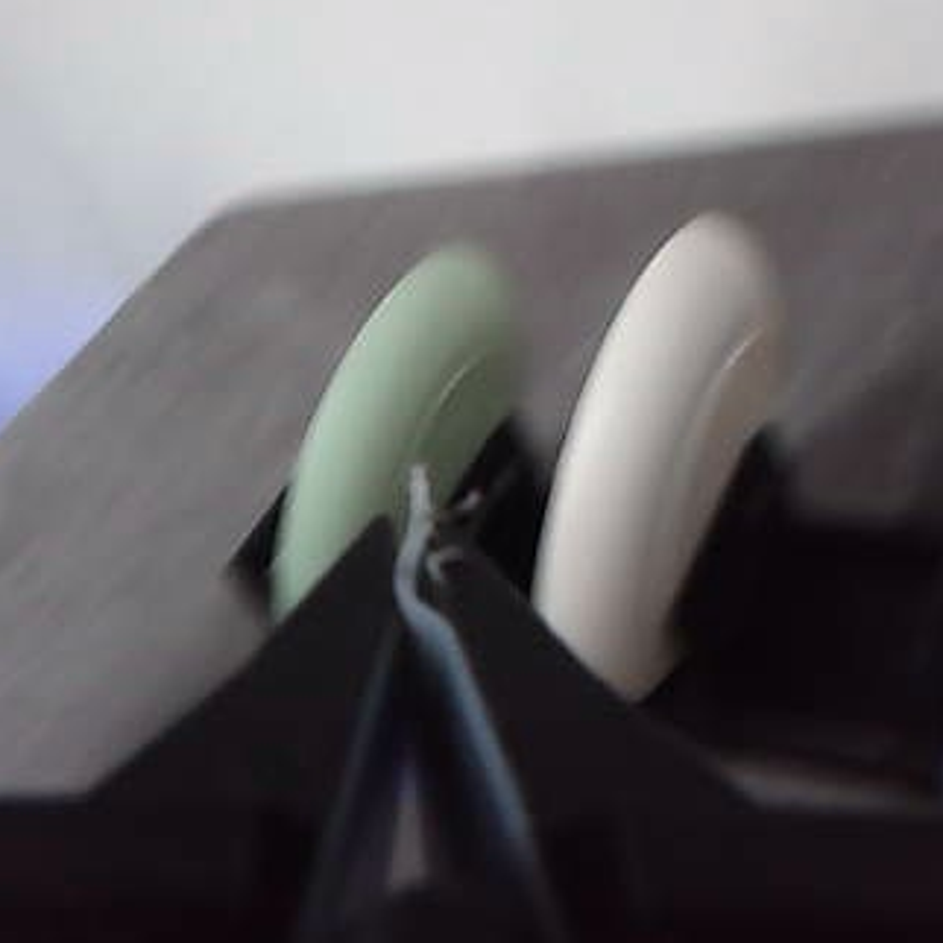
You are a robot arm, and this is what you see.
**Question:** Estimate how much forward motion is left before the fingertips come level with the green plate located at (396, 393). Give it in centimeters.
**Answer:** 36.0 cm in the pointing direction.

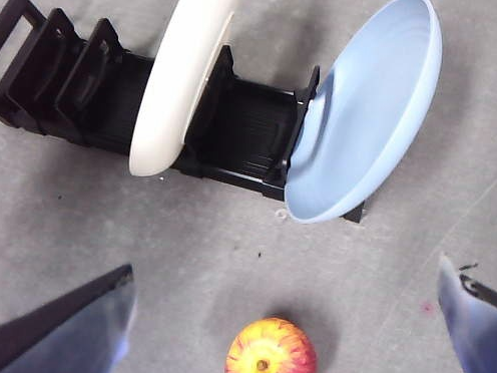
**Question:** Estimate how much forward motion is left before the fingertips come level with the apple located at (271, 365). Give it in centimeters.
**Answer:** 15.1 cm in the pointing direction.

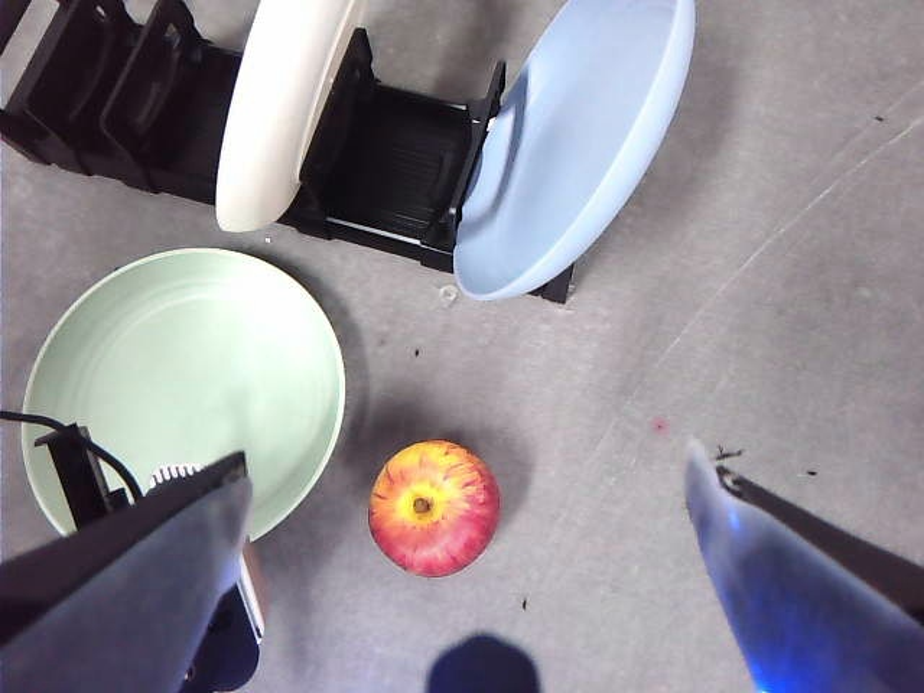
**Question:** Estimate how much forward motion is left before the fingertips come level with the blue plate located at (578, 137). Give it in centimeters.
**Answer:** 27.0 cm in the pointing direction.

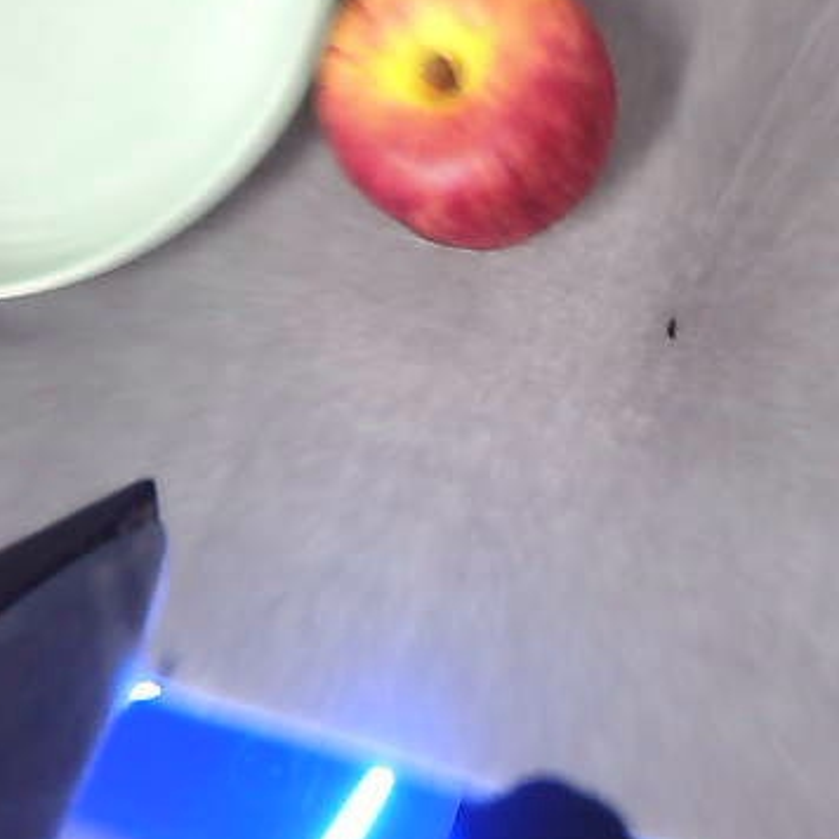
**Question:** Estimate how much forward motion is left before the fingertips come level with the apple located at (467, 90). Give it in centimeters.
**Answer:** 12.4 cm in the pointing direction.

